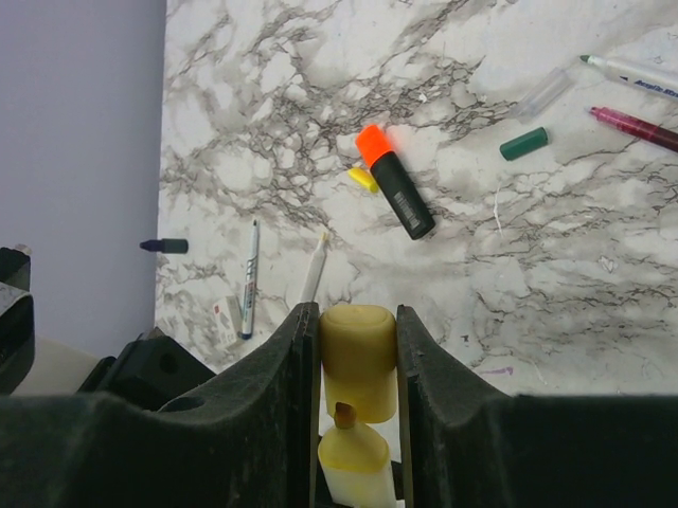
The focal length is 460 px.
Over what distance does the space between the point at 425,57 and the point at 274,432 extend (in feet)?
1.177

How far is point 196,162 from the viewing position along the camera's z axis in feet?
2.030

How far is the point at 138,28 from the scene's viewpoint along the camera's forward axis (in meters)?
0.718

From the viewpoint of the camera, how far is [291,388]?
9.0 centimetres

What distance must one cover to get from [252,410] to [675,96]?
0.947ft

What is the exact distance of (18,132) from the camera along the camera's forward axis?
0.622 m

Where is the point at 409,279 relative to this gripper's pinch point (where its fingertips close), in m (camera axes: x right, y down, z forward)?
(0.052, 0.002, 0.229)

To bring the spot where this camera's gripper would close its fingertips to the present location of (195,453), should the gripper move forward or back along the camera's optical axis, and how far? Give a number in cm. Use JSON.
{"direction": "back", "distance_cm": 10.0}

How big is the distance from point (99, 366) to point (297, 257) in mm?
308

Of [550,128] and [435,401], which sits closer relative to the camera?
[435,401]

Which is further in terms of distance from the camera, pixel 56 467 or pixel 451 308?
pixel 451 308

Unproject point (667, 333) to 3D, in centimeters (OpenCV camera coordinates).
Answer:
(19.1, 4.6, 24.9)

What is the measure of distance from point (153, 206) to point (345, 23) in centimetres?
45.8

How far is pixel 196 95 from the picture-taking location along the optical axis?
0.620 meters

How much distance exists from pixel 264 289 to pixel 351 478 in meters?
0.380

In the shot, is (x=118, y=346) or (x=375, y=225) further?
(x=118, y=346)

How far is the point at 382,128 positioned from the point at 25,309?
0.318 metres

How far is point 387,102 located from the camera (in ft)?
1.299

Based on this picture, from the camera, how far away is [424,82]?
369 millimetres

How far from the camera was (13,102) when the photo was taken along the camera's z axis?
61.6 cm

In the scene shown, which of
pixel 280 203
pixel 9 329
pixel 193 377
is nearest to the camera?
pixel 9 329

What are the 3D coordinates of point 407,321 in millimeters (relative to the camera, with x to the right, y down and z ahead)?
(18, 18, 122)

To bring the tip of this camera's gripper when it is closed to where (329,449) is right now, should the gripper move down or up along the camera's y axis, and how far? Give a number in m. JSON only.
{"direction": "down", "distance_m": 0.042}

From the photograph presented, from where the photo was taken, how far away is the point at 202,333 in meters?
0.606

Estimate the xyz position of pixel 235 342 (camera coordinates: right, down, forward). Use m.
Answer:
(-0.119, 0.103, 0.546)

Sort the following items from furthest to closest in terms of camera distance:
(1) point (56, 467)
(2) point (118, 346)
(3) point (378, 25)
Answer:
1. (2) point (118, 346)
2. (3) point (378, 25)
3. (1) point (56, 467)

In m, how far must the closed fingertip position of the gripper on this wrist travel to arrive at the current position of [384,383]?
0.023
